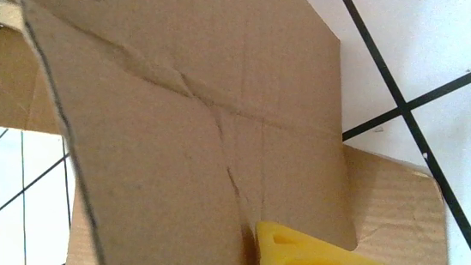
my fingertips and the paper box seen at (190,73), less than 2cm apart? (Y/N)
N
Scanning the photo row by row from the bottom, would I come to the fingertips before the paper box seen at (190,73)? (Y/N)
Y
